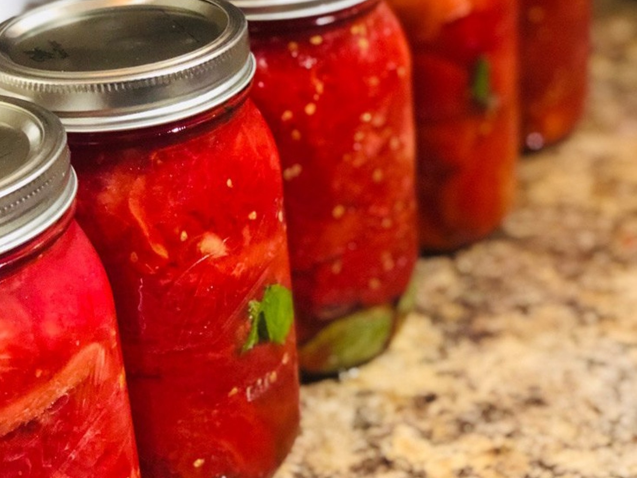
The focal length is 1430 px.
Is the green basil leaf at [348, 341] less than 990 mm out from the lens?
yes
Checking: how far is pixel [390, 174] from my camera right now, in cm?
It's 56.3 cm away.
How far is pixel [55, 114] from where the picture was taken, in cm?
Its depth is about 45.3 cm.
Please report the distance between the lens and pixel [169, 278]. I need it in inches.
18.6 in.
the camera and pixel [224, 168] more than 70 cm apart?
no
